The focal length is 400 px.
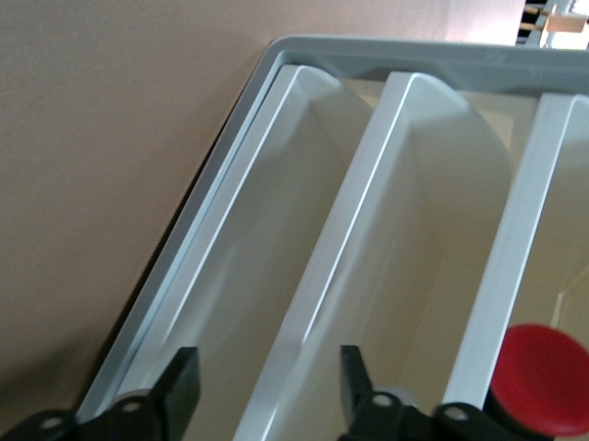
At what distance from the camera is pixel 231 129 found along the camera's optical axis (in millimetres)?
214

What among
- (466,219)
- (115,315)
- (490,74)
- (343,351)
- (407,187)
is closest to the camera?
(343,351)

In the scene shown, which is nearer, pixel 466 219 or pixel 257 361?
pixel 257 361

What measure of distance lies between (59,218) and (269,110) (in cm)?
11.4

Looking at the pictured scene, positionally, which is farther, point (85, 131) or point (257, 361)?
point (257, 361)

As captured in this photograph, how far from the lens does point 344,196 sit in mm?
175

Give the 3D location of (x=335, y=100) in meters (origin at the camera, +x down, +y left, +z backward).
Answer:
(-0.070, -0.024, -0.230)

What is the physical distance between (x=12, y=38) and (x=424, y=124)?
0.180 meters

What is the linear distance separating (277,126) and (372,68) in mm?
58

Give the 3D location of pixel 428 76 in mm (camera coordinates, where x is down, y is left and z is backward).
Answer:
(-68, -63, -185)

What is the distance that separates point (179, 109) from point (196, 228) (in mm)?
59

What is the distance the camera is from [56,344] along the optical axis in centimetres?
17.1

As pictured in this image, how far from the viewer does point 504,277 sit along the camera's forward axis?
0.141 metres

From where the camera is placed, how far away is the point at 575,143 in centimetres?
17.6

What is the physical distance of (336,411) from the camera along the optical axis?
21.3cm

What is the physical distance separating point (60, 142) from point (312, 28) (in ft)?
0.605

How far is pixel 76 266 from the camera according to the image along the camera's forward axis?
0.169 meters

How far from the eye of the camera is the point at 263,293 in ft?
0.805

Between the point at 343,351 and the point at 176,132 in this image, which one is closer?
the point at 343,351

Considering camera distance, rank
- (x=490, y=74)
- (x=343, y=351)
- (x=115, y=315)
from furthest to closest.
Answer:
(x=115, y=315)
(x=490, y=74)
(x=343, y=351)

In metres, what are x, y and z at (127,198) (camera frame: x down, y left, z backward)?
(-0.010, 0.076, -0.180)

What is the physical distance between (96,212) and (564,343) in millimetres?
191

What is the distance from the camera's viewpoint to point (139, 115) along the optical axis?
0.173 meters
